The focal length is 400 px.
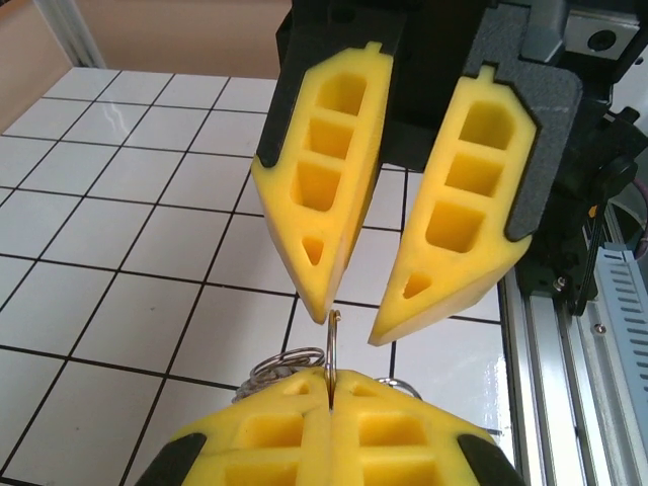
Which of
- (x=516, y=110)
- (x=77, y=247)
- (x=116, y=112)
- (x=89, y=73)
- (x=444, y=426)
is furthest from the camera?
(x=89, y=73)

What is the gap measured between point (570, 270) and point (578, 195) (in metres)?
0.082

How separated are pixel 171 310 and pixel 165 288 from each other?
29 mm

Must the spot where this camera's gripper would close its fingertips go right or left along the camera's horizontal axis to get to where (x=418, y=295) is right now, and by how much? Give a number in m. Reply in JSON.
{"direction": "right", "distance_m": 0.019}

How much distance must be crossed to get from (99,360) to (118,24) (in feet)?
2.014

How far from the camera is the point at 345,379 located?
0.084m

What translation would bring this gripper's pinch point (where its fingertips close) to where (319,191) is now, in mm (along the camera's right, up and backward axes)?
(-2, 47, -6)

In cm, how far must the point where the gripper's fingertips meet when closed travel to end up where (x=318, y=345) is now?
28.5

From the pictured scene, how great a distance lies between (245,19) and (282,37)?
2.015ft

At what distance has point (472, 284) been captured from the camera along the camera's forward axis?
0.087 m

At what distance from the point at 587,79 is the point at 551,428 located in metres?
0.301

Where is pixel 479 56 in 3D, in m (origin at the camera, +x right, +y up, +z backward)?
(0.036, 0.044, -0.092)

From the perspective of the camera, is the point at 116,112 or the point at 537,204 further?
the point at 116,112

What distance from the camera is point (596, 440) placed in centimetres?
31.4

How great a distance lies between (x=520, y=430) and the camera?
320 mm

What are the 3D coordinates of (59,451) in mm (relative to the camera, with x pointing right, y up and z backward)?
(-216, -169, -325)

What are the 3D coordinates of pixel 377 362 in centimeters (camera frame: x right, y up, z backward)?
(5.0, -10.6, -36.0)

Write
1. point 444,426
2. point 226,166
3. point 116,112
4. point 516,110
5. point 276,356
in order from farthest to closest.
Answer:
point 116,112 > point 226,166 > point 276,356 > point 516,110 > point 444,426

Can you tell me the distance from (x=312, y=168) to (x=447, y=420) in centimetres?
6.0

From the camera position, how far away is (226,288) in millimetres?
415

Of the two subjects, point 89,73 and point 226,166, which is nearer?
point 226,166

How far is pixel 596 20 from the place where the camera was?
10.4 centimetres

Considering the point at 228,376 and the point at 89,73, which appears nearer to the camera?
the point at 228,376

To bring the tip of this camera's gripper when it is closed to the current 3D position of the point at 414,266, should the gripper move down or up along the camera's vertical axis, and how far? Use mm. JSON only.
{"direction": "up", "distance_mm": 29}

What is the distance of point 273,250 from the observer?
0.442 m

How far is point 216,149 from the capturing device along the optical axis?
1.809 feet

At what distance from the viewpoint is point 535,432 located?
31.7 cm
